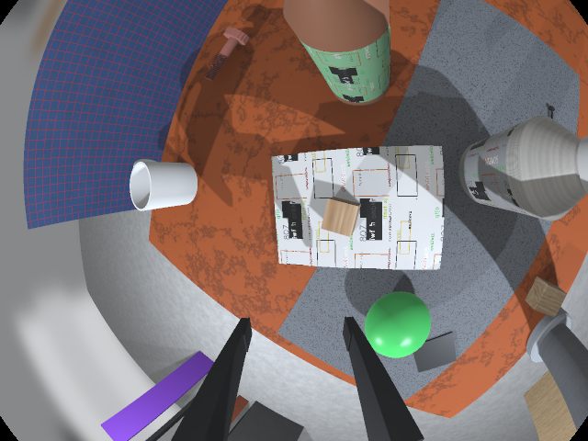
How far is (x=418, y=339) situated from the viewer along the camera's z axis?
0.162 m

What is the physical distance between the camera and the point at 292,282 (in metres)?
0.280

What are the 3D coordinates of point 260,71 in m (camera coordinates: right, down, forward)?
(-0.046, -0.203, 0.249)

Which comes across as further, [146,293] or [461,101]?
[146,293]

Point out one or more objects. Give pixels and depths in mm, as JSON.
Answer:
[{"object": "bolt", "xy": [232, 40], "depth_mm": 230}, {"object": "mug", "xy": [163, 184], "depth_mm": 256}, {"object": "cube", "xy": [340, 216], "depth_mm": 182}, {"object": "ball", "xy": [398, 324], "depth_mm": 169}, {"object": "tile", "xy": [435, 353], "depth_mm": 214}, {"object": "bottle", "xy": [516, 169], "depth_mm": 80}]

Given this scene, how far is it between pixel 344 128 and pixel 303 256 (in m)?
0.148

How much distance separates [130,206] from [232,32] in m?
0.492

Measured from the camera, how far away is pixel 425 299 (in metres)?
0.216

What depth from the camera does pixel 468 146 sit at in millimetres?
174

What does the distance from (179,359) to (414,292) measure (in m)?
2.773

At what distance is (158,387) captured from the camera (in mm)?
1180

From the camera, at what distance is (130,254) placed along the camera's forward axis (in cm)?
195.8

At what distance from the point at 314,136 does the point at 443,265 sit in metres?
0.209

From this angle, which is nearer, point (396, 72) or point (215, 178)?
point (396, 72)

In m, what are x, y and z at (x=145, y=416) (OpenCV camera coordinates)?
(-1.105, 1.461, 0.887)

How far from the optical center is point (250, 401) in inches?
64.27

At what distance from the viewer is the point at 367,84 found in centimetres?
15.9

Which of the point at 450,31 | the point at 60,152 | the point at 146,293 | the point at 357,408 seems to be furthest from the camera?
the point at 146,293
